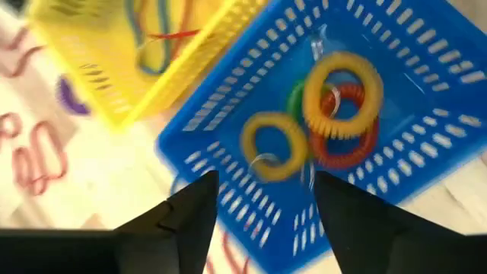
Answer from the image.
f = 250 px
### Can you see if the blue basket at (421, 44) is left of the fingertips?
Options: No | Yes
No

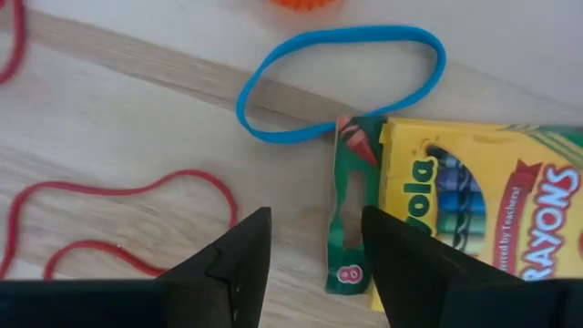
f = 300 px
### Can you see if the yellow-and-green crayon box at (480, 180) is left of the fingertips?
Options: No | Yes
No

